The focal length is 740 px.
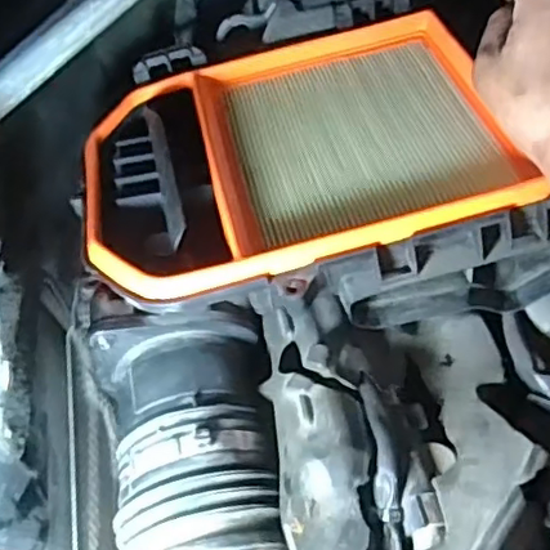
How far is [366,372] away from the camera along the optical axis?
0.347 metres

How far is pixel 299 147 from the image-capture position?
0.412 meters

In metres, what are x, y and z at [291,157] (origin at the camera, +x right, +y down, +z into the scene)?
(0.009, -0.065, 0.406)

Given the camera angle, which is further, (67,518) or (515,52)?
(67,518)

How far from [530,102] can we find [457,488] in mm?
173

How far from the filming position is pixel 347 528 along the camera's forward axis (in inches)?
12.05

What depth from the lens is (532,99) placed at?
324mm

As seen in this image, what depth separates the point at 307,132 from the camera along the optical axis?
1.382ft

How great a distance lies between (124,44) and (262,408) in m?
0.320

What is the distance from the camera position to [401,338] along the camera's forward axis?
1.226 ft

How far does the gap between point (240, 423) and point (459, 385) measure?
111 millimetres

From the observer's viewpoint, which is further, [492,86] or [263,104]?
[263,104]

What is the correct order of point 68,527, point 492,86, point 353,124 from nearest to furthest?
point 492,86, point 68,527, point 353,124

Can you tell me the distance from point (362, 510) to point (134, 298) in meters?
0.144

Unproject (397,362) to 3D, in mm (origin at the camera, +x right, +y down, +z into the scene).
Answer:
(61, 44, 366)

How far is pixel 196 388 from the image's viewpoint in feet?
1.110

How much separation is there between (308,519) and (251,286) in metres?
0.113

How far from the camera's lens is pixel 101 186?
414 millimetres

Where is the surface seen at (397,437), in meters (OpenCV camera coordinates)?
(0.055, 0.073, 0.331)

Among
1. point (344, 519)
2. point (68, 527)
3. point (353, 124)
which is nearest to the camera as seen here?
point (344, 519)

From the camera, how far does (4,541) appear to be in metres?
0.337

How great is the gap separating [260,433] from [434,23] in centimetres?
28.4

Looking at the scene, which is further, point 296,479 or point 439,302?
point 439,302
